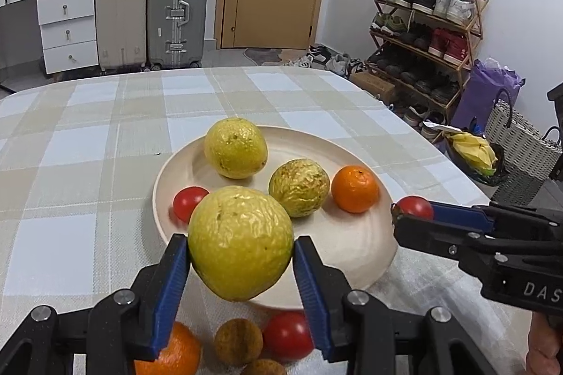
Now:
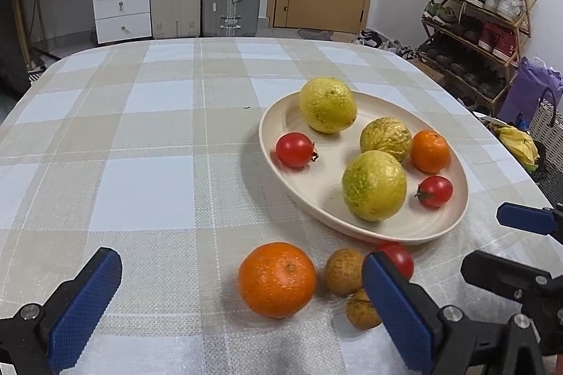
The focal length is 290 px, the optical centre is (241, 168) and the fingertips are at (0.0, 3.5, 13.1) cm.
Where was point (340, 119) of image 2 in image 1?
[245, 165]
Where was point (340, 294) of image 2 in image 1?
[232, 365]
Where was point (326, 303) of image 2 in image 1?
[220, 374]
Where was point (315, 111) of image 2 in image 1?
[218, 159]
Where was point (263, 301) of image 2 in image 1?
out of view
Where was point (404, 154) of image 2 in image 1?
[318, 201]
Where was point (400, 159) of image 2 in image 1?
[313, 206]
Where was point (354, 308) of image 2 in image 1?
out of view
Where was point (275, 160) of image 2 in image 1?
[173, 217]
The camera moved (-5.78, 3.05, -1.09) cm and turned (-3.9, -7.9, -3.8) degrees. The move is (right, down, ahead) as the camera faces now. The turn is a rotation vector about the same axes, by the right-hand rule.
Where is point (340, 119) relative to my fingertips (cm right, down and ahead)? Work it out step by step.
Same point in image 1: (245, 165)
Lens distortion: too large to triangulate
Estimated depth ≈ 28.4 cm
Right of the camera ≈ 10.2 cm
Down from the camera ≈ -5.1 cm
From the fingertips = (right, down, depth) - fingertips = (10.2, -5.1, 28.4) - (0.0, 3.5, 13.1) = (10.2, -8.6, 15.3) cm
Between the fingers? no
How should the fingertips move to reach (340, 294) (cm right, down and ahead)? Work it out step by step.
Same point in image 1: (232, 365)
Lens distortion: too large to triangulate
Estimated depth ≈ 17.0 cm
Right of the camera ≈ 6.5 cm
Down from the camera ≈ 8.3 cm
From the fingertips = (right, down, depth) - fingertips = (6.5, 8.3, 17.0) - (0.0, 3.5, 13.1) = (6.5, 4.8, 3.9) cm
Between the fingers? no
